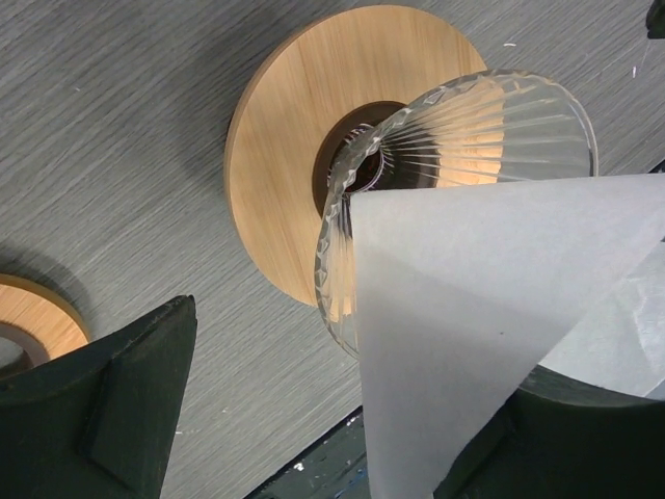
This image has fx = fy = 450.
Find the depth of pixel 78,325.
A: 8.7 inches
B: 12.7 inches
C: 18.4 inches
=> A
Is the distance from the camera to pixel 244,346 greater than the distance to pixel 111,404?
A: Yes
B: No
=> A
Tell me how far into the scene pixel 106,346 sits, measured from the camera.
A: 0.8 inches
B: 3.7 inches
C: 1.8 inches
D: 7.9 inches
=> B
Can you tell me which is farther away, pixel 298,361 or pixel 34,73?
A: pixel 34,73
B: pixel 298,361
=> B
Is pixel 286,319 less than 5 inches out from the lens?
A: No
B: Yes
=> A
How far apart, point to point, are pixel 286,319 and pixel 106,346?
A: 26.4 inches
B: 8.3 inches
C: 17.9 inches
D: 12.2 inches
=> B
